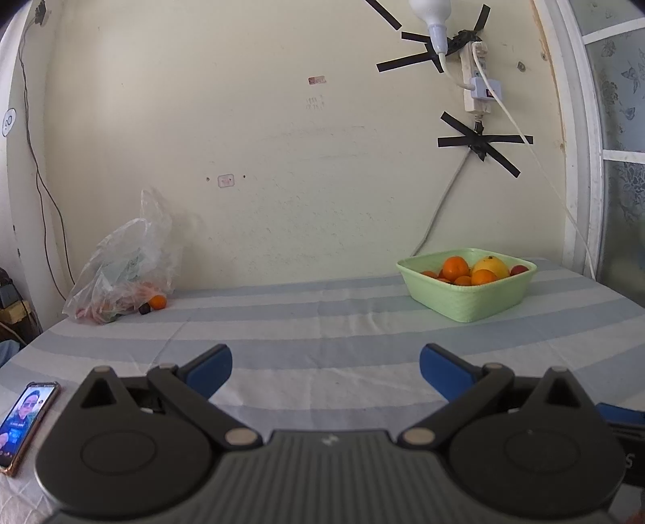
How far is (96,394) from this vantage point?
0.067 meters

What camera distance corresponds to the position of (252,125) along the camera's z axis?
49.9 centimetres

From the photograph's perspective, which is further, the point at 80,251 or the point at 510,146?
the point at 80,251

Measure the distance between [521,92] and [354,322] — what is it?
0.595 m

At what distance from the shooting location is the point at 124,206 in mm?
549

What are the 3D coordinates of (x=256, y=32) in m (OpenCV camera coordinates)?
(-0.146, -0.482, 0.432)

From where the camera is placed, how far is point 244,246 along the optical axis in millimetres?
578

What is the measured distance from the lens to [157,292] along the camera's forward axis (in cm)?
51.5

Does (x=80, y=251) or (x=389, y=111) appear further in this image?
(x=80, y=251)

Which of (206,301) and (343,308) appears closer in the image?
(343,308)

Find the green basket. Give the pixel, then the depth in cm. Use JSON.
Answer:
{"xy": [472, 300], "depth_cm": 32.0}

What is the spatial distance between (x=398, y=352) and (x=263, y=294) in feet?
0.993

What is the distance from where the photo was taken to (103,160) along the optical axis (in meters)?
0.510

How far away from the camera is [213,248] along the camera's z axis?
579 millimetres

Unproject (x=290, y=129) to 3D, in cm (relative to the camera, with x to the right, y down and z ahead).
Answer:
(-7.3, -27.1, 50.3)

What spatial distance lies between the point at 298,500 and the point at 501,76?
71.1cm

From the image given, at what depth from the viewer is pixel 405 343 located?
12.49 inches

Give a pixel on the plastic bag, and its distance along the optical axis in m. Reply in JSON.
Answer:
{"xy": [121, 270], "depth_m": 0.461}

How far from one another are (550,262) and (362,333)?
1.551ft

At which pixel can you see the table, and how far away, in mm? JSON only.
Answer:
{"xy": [323, 323], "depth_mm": 388}

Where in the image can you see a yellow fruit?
(491,266)
